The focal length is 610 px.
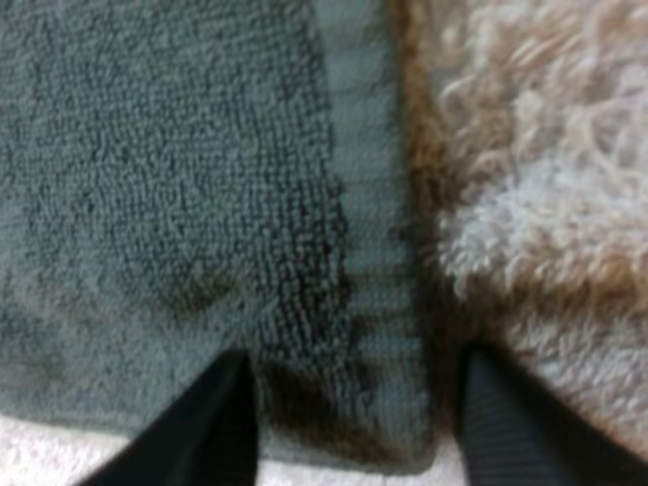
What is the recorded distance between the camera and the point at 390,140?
10.7 centimetres

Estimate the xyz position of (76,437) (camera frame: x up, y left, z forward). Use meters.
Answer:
(-0.049, 0.068, 0.166)

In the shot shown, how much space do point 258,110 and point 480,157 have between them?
0.130 feet

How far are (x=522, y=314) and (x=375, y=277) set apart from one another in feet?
0.089

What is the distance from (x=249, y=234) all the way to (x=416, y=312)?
0.034 m

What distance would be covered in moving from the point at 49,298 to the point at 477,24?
0.105m

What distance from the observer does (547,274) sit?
10.7 cm

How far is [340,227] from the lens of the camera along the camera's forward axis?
11.0 centimetres

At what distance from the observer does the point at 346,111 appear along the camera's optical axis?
0.356 feet

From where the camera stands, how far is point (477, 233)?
0.352ft

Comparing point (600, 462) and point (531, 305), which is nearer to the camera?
point (600, 462)

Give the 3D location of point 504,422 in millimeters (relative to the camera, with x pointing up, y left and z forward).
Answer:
(-26, -27, 96)

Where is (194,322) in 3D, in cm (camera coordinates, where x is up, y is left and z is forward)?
(-1.4, 2.8, 12.8)

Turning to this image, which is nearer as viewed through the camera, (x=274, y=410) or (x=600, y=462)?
(x=600, y=462)

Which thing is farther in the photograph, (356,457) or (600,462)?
(356,457)

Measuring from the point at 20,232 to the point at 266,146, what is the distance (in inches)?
2.49

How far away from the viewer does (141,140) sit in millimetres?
120

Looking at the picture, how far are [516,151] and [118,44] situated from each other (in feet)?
0.245

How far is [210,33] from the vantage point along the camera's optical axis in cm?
10.9

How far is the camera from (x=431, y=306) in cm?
11.4

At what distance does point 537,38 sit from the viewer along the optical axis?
95mm
